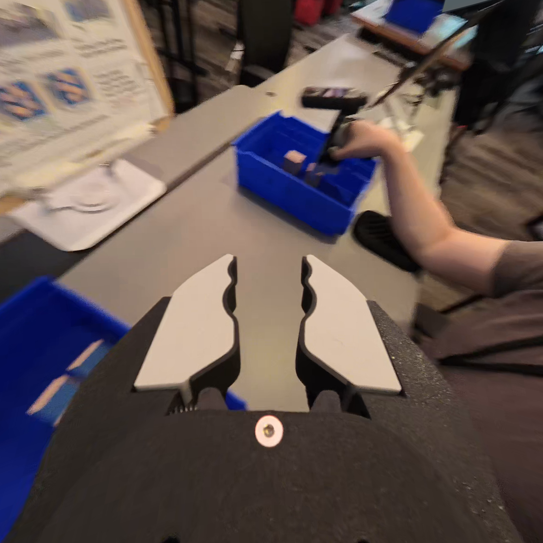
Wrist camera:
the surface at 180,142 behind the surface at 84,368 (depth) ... 30.1 cm
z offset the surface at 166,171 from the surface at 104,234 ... 11.3 cm
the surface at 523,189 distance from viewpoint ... 234.1 cm
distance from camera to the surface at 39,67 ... 25.7 cm
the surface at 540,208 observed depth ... 221.9 cm
